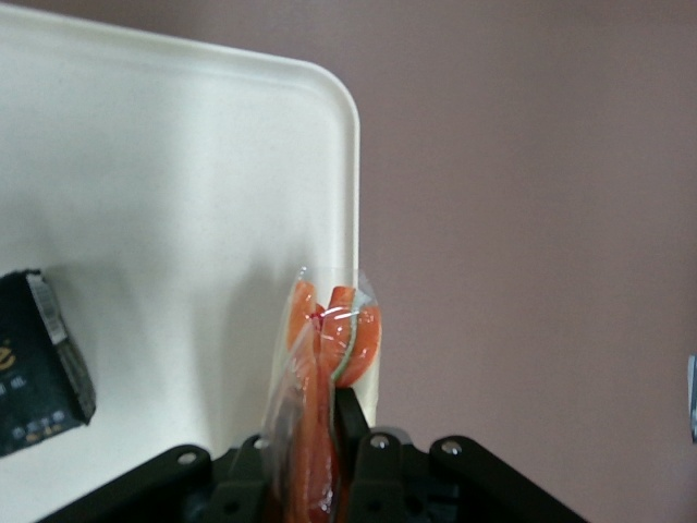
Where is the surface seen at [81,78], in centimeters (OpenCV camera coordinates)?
(-13.4, -9.0, 20.5)

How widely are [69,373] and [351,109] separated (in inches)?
7.83

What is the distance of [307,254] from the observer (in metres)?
0.25

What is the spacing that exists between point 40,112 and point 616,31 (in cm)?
42.0

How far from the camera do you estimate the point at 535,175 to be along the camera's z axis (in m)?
0.32

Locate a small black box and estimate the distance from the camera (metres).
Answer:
[40,364], 0.175 metres

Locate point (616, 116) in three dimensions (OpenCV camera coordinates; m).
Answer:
(0.222, -0.123, 0.350)

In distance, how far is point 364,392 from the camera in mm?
153

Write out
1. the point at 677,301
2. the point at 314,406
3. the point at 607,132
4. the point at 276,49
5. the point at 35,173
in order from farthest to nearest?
the point at 677,301
the point at 607,132
the point at 276,49
the point at 35,173
the point at 314,406

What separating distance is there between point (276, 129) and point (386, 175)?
0.07 meters

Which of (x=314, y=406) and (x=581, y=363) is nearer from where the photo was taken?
(x=314, y=406)

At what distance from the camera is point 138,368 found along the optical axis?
214mm

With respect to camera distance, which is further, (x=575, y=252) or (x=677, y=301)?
(x=677, y=301)

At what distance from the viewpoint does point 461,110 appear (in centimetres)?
29.2

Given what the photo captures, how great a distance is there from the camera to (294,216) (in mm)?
245

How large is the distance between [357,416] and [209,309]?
0.13m

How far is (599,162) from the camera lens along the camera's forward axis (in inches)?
13.49

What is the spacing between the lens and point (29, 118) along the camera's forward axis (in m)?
0.20
